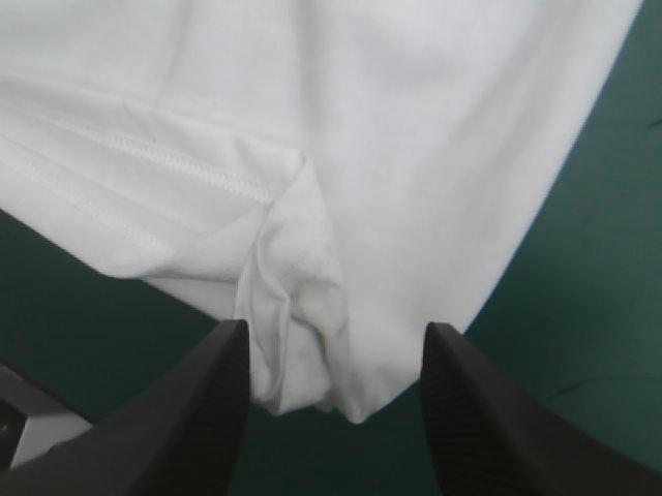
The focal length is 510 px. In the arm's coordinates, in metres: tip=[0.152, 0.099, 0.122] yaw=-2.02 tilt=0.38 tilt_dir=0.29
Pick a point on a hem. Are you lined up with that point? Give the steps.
Hem: pixel (300, 331)
Going straight down, the gripper lands at: (367, 314)
Error right in the image ≈ -0.020 m
Error up in the image ≈ -0.005 m
Image right, in the arm's axes = (cos(yaw), sin(yaw)) = (cos(-2.02), sin(-2.02)) = (-0.434, -0.901)
Image up, in the arm's axes = (-sin(yaw), cos(yaw)) = (0.901, -0.434)
Move = error right · image right + error up · image up = -0.020 · (-0.434, -0.901) + (-0.005) · (0.901, -0.434) = (0.004, 0.020) m
Goal = tip + move = (0.152, 0.099) + (0.004, 0.020) = (0.156, 0.119) m
Distance to move = √(0.004² + 0.020²) = 0.02040 m
Lined up (within 0.02 m)? 0.02040 ≥ 0.02, so no
